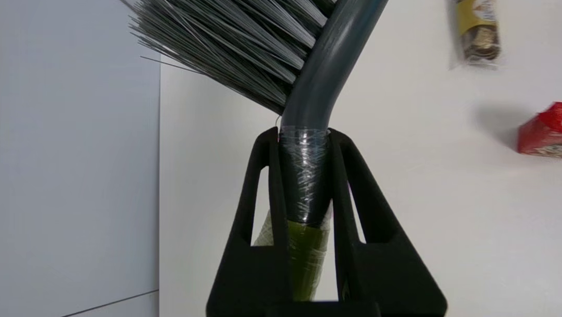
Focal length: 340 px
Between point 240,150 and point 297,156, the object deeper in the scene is point 240,150.
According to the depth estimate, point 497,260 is 36.5 centimetres from the camera.
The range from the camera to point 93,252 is 38.3 centimetres.
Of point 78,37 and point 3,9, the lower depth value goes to point 3,9.
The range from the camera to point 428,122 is 41.7 centimetres.
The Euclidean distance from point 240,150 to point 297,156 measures 38.1 centimetres.
